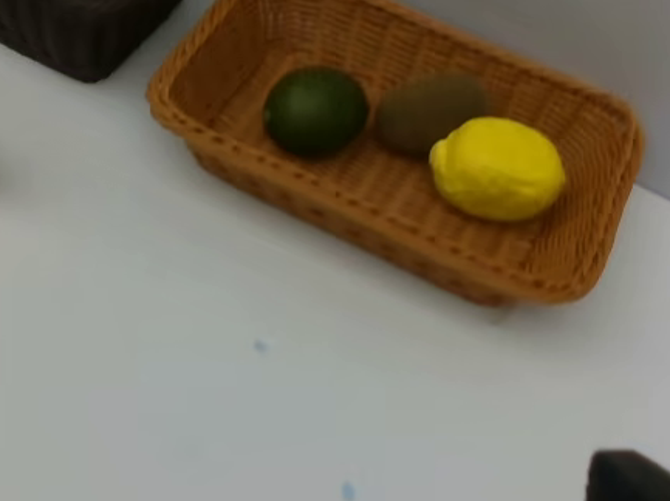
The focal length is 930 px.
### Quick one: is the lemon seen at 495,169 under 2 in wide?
no

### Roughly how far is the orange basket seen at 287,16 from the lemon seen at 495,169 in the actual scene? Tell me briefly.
Straight line: 8.2 in.

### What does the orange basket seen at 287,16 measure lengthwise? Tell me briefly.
Estimated 11.7 in.

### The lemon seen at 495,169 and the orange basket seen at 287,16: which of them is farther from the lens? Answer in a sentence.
It's the orange basket.

